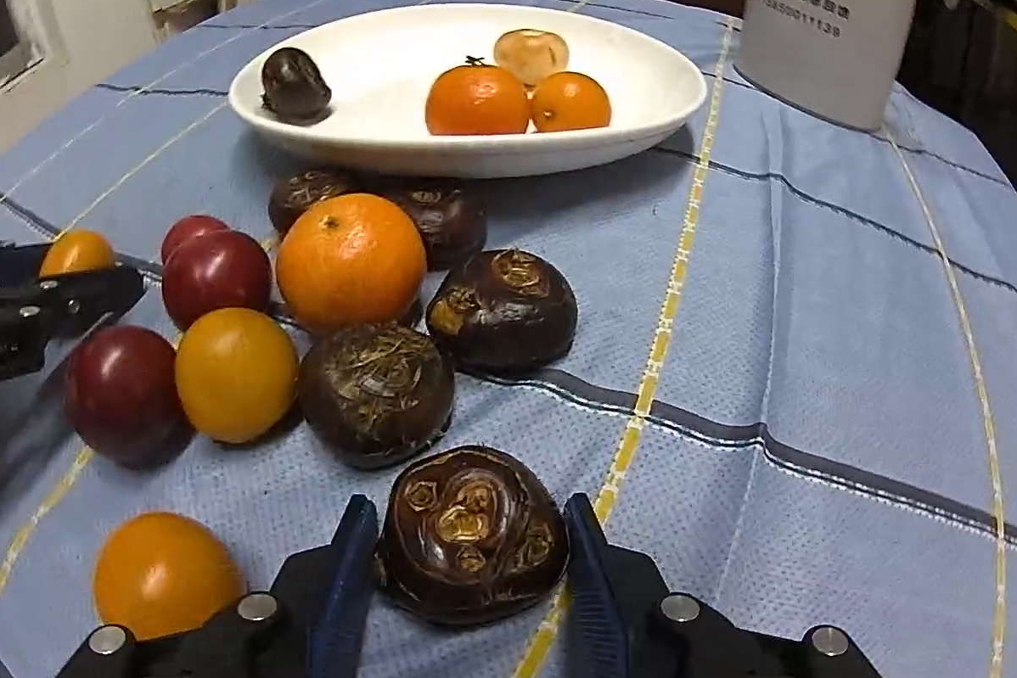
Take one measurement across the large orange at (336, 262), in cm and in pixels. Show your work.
True size: about 4.6 cm
Endpoints: (275, 273), (424, 247)
Size in the image = sqrt((424 - 275)^2 + (273 - 247)^2) = 151 px
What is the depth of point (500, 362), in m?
0.150
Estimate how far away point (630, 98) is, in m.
0.261
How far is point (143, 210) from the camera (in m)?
0.229
